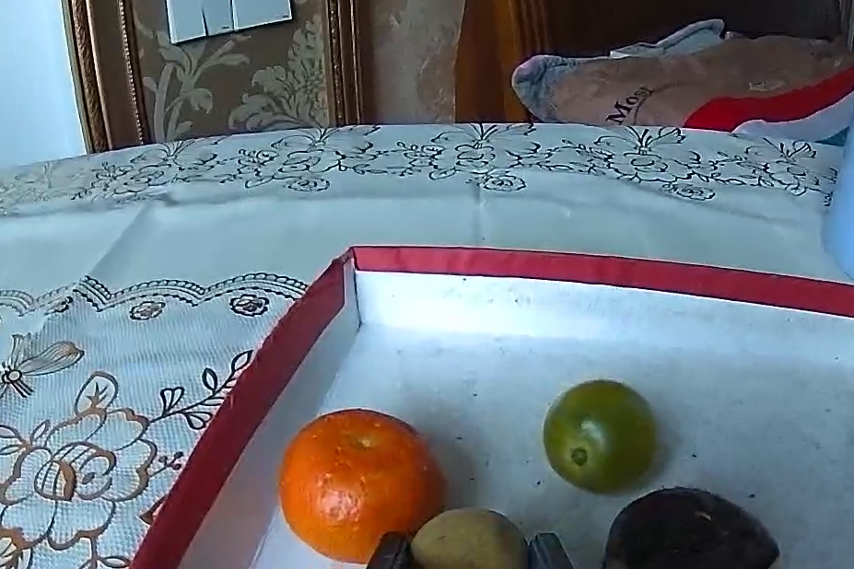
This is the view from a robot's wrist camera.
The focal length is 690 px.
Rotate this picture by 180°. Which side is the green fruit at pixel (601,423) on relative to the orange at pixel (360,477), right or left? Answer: left
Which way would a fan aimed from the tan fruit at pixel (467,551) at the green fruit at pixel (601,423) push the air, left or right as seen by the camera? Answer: right
